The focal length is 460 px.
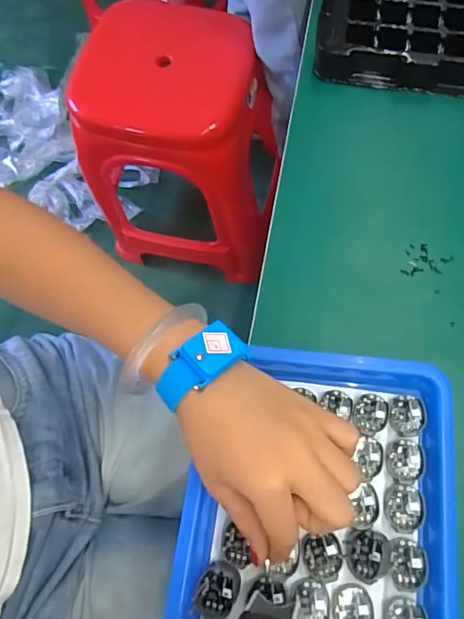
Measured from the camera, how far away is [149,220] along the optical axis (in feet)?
3.90

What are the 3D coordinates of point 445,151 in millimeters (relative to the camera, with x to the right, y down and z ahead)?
(201, -149, 396)

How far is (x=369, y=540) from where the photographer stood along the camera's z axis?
304mm

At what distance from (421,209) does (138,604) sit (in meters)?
0.41

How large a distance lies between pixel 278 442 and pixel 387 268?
187 millimetres

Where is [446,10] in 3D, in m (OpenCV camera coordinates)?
(0.217, -0.304, 0.415)

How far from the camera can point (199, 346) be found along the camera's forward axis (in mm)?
275

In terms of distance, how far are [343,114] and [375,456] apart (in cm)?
31.2

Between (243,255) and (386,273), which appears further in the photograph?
(243,255)

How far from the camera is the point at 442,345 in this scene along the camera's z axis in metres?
0.35

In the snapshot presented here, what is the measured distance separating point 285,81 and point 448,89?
0.43m

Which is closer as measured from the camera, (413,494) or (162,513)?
(413,494)

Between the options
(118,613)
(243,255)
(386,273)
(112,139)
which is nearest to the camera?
(386,273)

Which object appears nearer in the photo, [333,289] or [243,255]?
[333,289]

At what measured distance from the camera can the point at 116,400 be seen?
1.551ft

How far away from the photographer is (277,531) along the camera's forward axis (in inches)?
10.39

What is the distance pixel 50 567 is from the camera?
42.7 centimetres

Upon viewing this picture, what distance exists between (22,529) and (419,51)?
52.2cm

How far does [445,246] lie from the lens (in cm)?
36.8

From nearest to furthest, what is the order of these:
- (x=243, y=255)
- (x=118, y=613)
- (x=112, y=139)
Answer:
(x=118, y=613)
(x=112, y=139)
(x=243, y=255)

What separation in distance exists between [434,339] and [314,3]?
1.233 feet

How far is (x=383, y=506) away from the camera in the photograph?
31.1 cm

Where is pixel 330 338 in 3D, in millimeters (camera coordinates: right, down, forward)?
(83, 22, 375)
